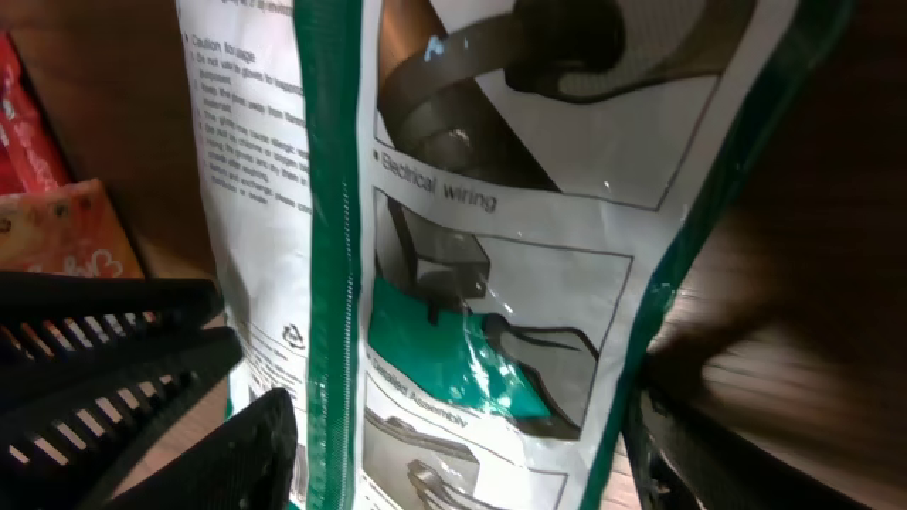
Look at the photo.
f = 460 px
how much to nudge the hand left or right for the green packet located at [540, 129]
Right: 14 millimetres
